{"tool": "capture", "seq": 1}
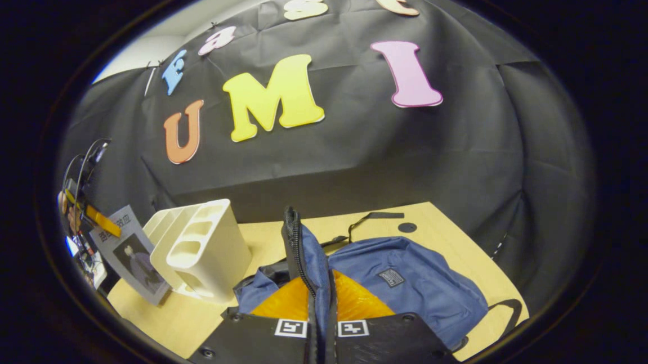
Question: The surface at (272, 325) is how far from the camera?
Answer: I'd say 5.4 cm.

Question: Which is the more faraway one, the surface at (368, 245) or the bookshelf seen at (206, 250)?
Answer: Looks like the surface at (368, 245).

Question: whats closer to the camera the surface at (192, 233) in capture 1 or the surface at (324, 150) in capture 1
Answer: Going with the surface at (192, 233) in capture 1.

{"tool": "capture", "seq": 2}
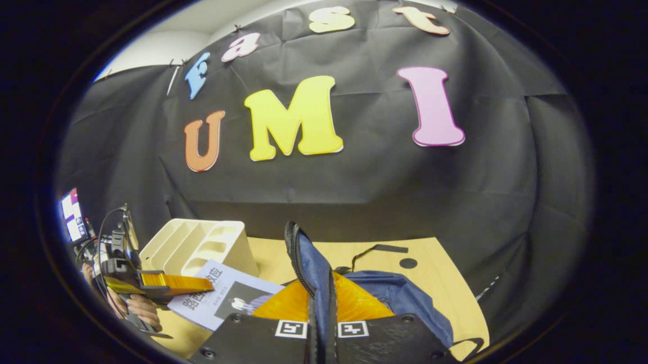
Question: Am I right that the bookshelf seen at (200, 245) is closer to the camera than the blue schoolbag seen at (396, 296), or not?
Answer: No

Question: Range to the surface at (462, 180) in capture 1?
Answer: Somewhere near 51.6 cm.

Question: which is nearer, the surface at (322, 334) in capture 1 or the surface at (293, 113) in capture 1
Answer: The surface at (322, 334) in capture 1 is nearer the lens.

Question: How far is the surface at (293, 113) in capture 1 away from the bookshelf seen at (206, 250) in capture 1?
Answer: Somewhere around 51.0 cm.

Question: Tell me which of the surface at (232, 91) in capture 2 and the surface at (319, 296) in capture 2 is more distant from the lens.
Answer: The surface at (232, 91) in capture 2 is further.

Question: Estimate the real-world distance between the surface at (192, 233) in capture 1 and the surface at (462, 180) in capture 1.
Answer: Estimated: 82.7 cm.

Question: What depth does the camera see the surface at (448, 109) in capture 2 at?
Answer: It's roughly 42.1 cm from the lens.

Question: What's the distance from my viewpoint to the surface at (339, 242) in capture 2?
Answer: 65.1 cm or so.

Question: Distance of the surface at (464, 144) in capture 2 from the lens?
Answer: Approximately 43.5 cm.

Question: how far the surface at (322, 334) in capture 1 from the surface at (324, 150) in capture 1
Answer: Straight line: 55.3 cm.

